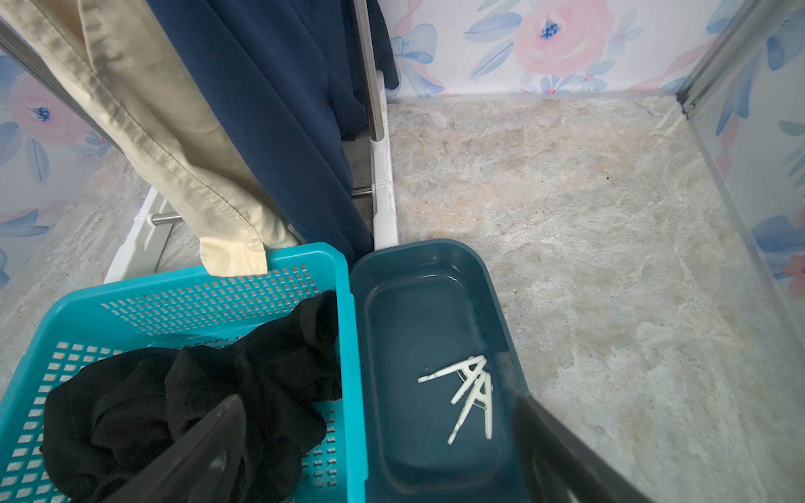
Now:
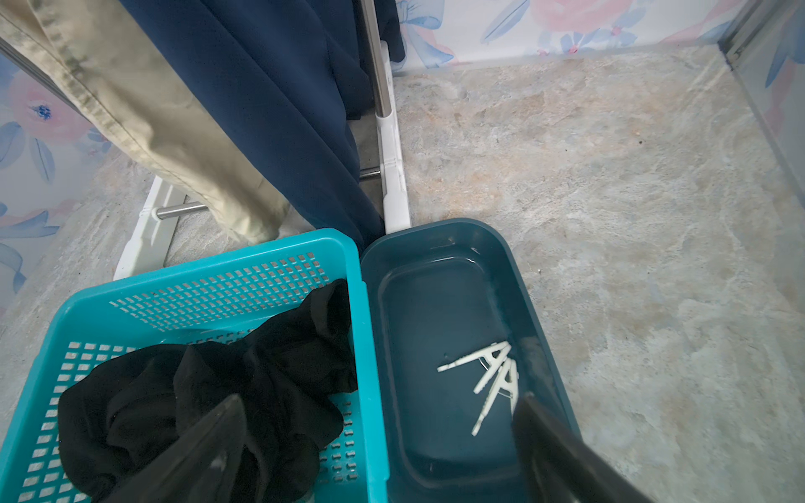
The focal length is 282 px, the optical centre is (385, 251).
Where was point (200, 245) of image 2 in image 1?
[193, 252]
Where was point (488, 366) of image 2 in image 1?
[465, 378]
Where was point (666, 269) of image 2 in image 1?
[627, 294]
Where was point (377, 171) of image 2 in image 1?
[369, 191]
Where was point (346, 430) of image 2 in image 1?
[328, 437]
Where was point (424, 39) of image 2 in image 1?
[418, 71]
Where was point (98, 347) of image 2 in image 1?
[86, 349]
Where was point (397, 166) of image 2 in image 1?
[387, 187]
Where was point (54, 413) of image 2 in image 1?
[38, 412]
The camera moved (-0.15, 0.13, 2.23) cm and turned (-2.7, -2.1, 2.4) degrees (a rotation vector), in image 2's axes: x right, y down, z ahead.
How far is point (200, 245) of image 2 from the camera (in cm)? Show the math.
Match in image 1: (193, 252)
Lens distortion: small
Corrected for the turn = (193, 252) rotated by (2.7, 2.1, -2.4) degrees = (208, 246)
Shift in x = 208 - 200 = 8 px, too small to triangulate
Depth by eye ≈ 45.1 cm
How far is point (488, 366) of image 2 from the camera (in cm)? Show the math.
Match in image 1: (465, 378)
Lens distortion: small, but non-square pixels can throw off triangulation
Depth by eye ≈ 30.1 cm
